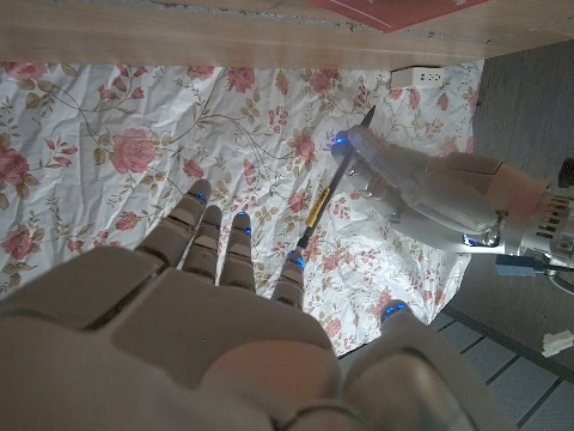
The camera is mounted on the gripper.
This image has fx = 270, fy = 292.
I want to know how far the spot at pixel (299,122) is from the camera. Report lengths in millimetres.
657 mm
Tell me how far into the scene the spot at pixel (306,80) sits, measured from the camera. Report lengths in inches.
25.9 in
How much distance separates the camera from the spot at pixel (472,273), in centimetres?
198.6 cm
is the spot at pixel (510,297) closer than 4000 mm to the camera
yes
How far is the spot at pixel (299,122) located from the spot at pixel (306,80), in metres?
0.093 m
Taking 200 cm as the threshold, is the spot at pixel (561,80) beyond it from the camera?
no
